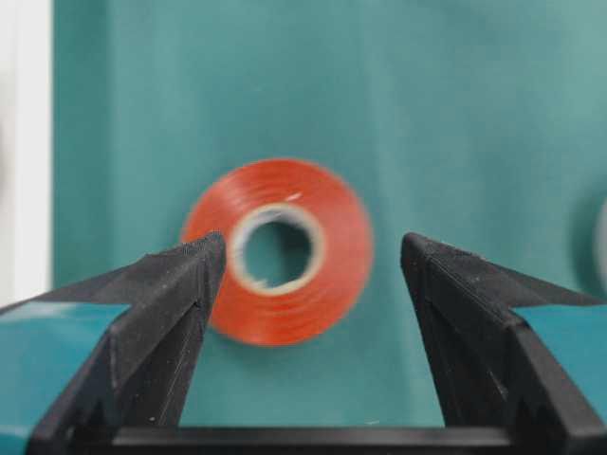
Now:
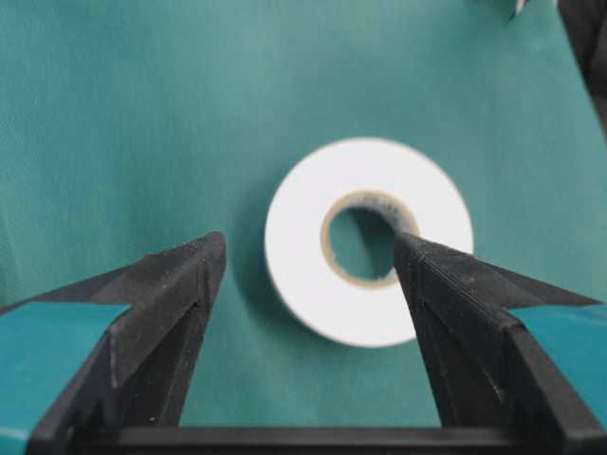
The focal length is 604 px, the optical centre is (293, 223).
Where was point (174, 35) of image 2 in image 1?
[529, 40]
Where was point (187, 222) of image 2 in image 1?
[530, 199]
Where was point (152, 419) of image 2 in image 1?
on the gripper
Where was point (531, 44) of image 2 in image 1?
out of view
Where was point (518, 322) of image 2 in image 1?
on the gripper
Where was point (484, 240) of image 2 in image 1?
out of view
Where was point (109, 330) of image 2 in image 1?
on the gripper
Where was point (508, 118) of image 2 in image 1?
out of view
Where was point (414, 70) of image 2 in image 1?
out of view
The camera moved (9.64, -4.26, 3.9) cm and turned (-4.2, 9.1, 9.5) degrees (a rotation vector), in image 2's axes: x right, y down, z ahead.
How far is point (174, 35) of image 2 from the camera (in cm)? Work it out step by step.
Match in image 1: (529, 40)
Lens distortion: small
Corrected for the turn = (529, 40) rotated by (4.2, -9.1, -9.5) degrees = (393, -29)
Shift in x = 393 - 174 = 219 px
Pixels from centre = 393 - 293 = 100 px
Depth = (focal length × move right - pixels from centre × move ahead) / shift = (604 × 9.64 - 100 × 3.9) / 219 = (5822.56 - 390) / 219 = 5432.56 / 219 = 24.8 cm
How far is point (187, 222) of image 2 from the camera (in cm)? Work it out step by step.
Match in image 1: (530, 199)
Lens distortion: small
Corrected for the turn = (530, 199) rotated by (4.2, -9.1, -9.5) degrees = (416, 127)
Shift in x = 416 - 187 = 229 px
Pixels from centre = 416 - 293 = 123 px
Depth = (focal length × move right - pixels from centre × move ahead) / shift = (604 × 9.64 - 123 × 3.9) / 229 = (5822.56 - 479.7) / 229 = 5342.86 / 229 = 23.3 cm
